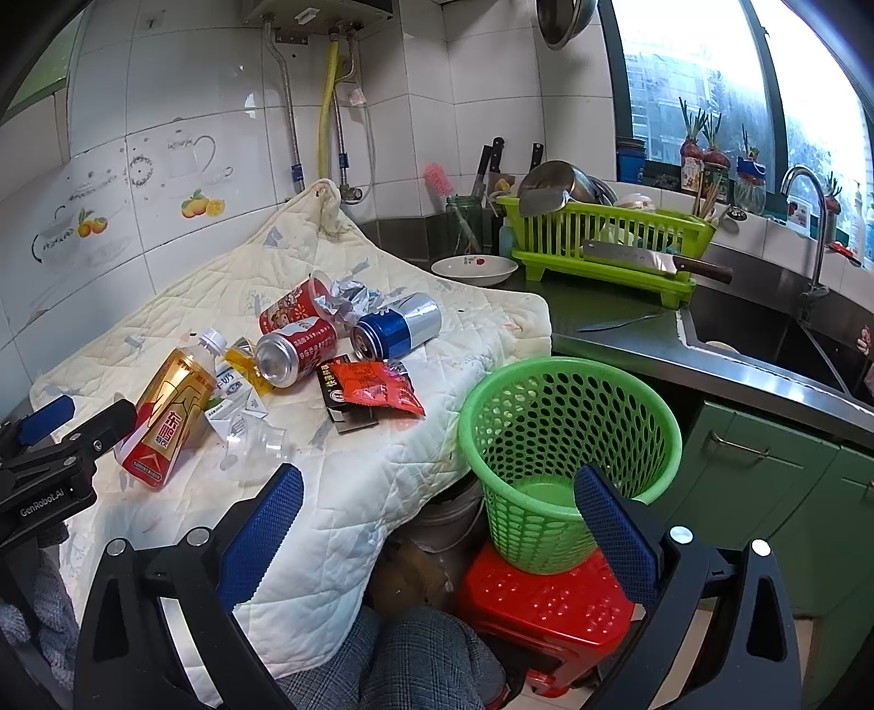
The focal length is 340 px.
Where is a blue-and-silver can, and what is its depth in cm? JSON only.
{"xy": [387, 333], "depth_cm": 38.6}
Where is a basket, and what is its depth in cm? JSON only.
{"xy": [541, 418], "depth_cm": 50.1}
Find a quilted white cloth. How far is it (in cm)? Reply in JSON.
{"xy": [371, 479], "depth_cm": 28.3}
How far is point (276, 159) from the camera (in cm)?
58.4
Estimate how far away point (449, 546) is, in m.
0.774
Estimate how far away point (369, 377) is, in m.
0.344
